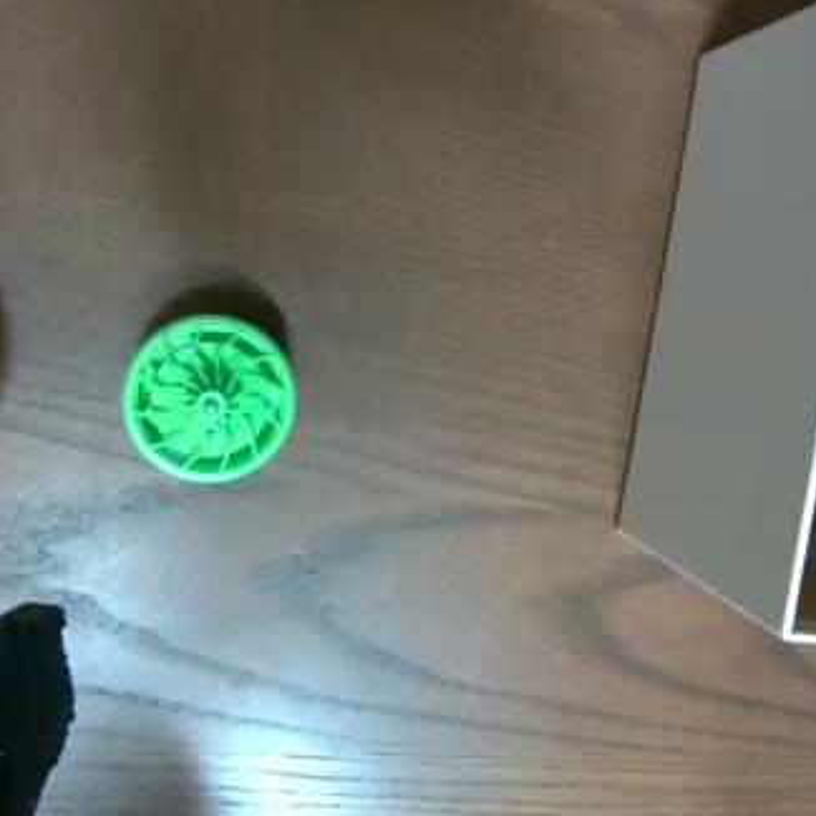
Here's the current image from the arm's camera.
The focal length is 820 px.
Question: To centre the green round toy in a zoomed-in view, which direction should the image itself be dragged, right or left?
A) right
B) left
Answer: A)

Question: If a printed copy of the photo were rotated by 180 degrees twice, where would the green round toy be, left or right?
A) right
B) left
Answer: B)

